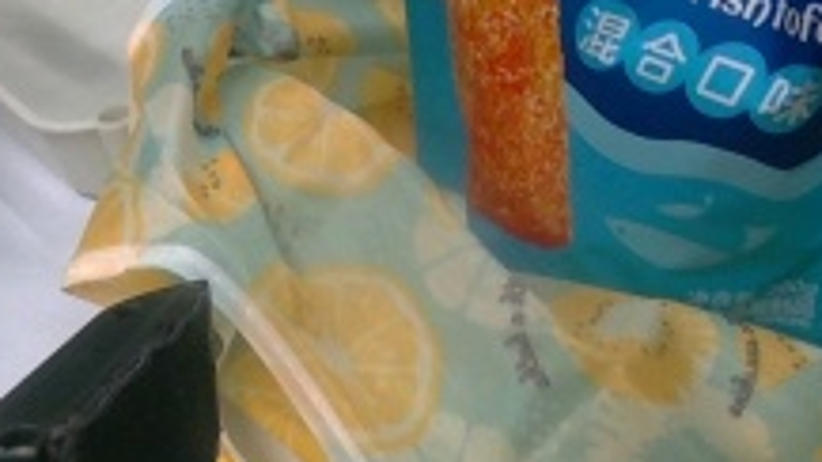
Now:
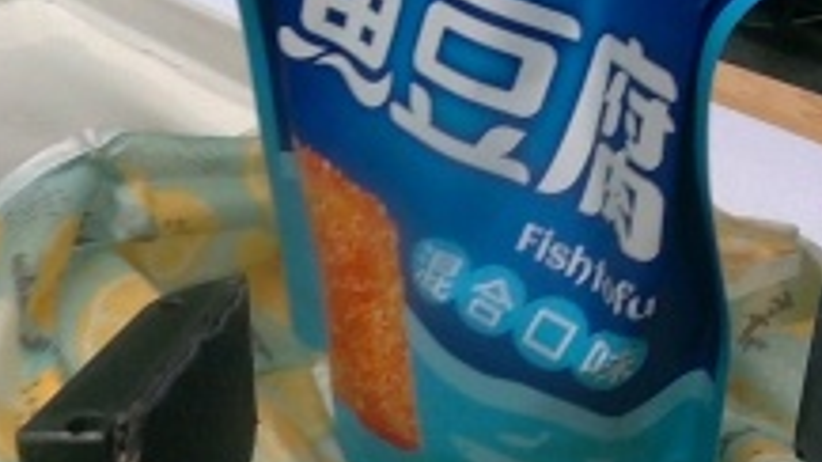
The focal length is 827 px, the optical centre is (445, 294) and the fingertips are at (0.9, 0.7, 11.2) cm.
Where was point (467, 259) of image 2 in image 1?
[636, 18]
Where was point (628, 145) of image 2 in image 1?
out of view
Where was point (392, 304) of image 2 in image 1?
[548, 86]
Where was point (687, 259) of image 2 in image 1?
out of view
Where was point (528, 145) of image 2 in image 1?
out of view
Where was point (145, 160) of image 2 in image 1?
out of view
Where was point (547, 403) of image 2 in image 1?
[717, 159]
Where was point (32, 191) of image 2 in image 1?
out of view
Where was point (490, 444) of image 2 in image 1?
[648, 221]
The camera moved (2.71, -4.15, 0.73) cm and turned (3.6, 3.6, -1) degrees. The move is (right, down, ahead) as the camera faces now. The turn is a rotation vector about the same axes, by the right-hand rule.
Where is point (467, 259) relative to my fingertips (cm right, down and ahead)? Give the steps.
In image 1: (636, 18)
Lens distortion: small
Corrected for the turn = (636, 18) rotated by (-3.6, -3.6, 1) degrees = (583, 80)
Shift in y = 80 − 259 = -179 px
Pixels from centre = 80 − 294 = -214 px
Depth = (focal length × move down − pixels from centre × move ahead) ÷ shift = (827 × (-4.15) − (-214) × 0.73) ÷ (-179) = (-3432.05 − (-156.22)) ÷ (-179) = -3275.83 ÷ (-179) = 18.3 cm
Right of the camera = (x − centre x) × depth ÷ focal length = (467 − 445) × 18.3 ÷ 827 = 0.5 cm
Down from the camera = (y − centre y) × depth ÷ focal length = (259 − 294) × 18.3 ÷ 827 = -0.8 cm
From the fingertips = (right, down, depth) − fingertips = (0.5, -0.8, 18.3) − (0.9, 0.7, 11.2) = (-0.4, -1.5, 7.1) cm
If I closed now, would that point be between the fingertips? no
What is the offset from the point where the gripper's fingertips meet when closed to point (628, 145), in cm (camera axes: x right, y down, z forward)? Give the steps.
In image 1: out of view, so can't triangulate
Depth ≈ 14.7 cm
Right of the camera = (x − centre x) × depth ÷ focal length = (628 − 445) × 14.7 ÷ 827 = 3.3 cm
Down from the camera = (y − centre y) × depth ÷ focal length = (145 − 294) × 14.7 ÷ 827 = -2.6 cm
From the fingertips = (right, down, depth) − fingertips = (3.3, -2.6, 14.7) − (0.9, 0.7, 11.2) = (2.4, -3.3, 3.5) cm
If I closed now, would that point be between the fingertips? no
